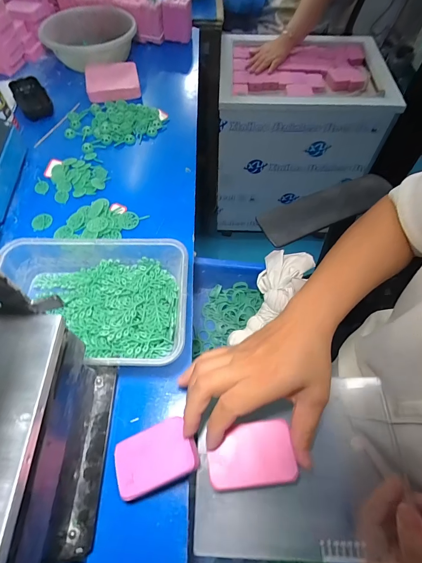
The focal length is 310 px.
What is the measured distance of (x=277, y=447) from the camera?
0.254 metres

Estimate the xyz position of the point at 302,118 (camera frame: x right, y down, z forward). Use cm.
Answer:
(25.6, -45.4, 86.1)

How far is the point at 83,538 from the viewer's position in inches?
9.87

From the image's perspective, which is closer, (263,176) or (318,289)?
(318,289)

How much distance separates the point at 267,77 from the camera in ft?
3.071

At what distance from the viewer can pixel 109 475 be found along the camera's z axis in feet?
0.930

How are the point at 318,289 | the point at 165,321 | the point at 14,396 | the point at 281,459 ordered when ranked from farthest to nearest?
the point at 165,321, the point at 318,289, the point at 281,459, the point at 14,396

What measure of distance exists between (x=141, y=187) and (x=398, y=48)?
213.0cm

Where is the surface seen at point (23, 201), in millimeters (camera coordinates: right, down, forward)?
(-277, -118, 455)

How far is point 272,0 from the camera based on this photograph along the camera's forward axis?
1.052 meters

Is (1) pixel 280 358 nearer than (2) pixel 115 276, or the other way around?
(1) pixel 280 358

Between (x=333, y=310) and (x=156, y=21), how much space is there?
73.5 centimetres

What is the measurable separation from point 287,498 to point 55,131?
0.621 metres

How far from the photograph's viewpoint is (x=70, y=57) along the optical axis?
60.0 centimetres

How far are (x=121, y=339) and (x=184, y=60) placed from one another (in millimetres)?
656

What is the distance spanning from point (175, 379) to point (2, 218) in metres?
0.323

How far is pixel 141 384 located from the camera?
12.85 inches

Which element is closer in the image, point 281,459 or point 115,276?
point 281,459

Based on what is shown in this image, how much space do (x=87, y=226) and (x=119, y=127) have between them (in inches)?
8.75

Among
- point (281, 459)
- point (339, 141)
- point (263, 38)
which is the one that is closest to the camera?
point (281, 459)

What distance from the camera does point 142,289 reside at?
0.358 meters

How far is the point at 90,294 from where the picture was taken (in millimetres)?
362

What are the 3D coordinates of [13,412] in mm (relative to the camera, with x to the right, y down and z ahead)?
(-107, 71, 167)
